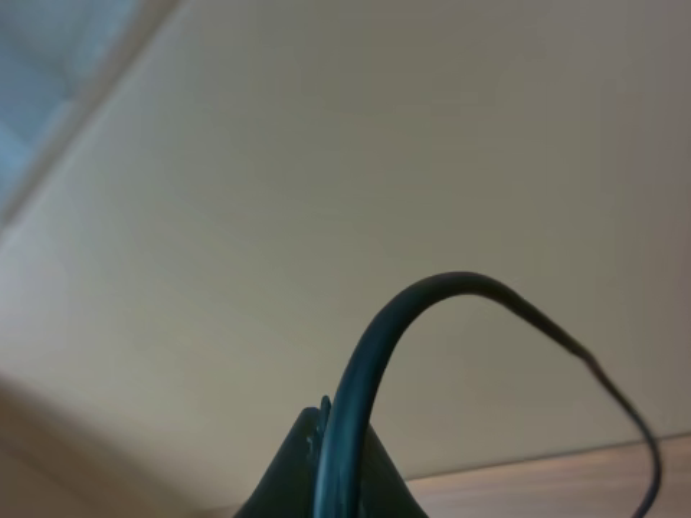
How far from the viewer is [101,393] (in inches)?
36.91

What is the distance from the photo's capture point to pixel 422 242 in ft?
1.711

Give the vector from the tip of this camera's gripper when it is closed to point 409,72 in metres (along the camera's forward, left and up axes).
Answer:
(0.319, -0.059, 0.200)

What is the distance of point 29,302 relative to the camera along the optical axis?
798 millimetres

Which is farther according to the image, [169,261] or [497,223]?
[169,261]

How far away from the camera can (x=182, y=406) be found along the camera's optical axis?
0.877 meters

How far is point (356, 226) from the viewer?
530 mm

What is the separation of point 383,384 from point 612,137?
0.450 meters

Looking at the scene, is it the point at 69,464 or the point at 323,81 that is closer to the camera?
the point at 323,81

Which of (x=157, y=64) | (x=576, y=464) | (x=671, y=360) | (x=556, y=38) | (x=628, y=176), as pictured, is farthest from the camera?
(x=576, y=464)

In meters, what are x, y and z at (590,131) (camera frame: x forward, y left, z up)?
(0.404, -0.211, 0.110)

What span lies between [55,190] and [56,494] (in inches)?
29.93

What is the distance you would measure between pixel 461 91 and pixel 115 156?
15.66 inches

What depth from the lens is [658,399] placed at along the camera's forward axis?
572 mm

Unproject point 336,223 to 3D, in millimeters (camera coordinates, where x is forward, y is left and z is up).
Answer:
(533, 11, 40)

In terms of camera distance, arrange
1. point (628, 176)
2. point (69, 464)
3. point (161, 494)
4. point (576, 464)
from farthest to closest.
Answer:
1. point (161, 494)
2. point (69, 464)
3. point (576, 464)
4. point (628, 176)

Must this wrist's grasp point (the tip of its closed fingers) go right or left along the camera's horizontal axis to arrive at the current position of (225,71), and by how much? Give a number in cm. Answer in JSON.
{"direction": "left", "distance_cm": 11.4}

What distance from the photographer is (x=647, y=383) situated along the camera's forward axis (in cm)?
56.1

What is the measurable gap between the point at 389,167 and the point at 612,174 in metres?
0.203

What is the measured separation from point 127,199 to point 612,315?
1.936ft

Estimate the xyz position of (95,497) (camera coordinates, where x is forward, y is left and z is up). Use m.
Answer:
(1.051, 0.573, -0.547)

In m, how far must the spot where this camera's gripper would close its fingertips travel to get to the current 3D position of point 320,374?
0.629

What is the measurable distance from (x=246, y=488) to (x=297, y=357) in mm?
522

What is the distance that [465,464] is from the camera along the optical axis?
30.33 inches

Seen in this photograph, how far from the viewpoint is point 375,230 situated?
52.7 cm

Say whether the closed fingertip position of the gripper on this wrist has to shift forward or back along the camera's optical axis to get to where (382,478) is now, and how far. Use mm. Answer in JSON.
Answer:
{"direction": "back", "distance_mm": 31}
